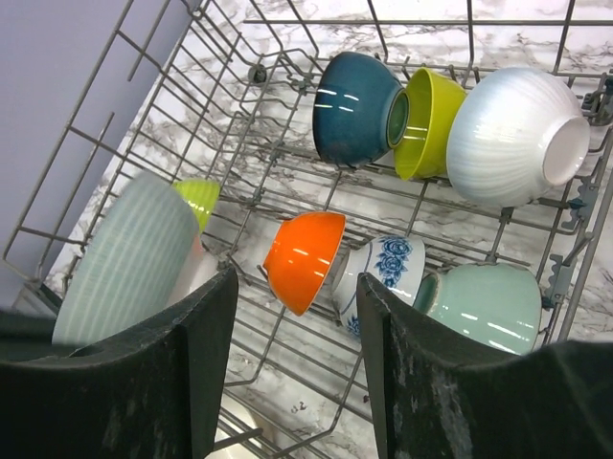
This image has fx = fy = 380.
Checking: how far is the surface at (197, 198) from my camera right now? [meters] 0.471
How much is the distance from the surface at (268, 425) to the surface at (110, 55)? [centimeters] 72.8
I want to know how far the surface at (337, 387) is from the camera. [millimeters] 432
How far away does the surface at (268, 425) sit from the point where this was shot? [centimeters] 45.2
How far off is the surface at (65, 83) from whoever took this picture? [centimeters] 68.4
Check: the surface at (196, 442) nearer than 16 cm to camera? Yes
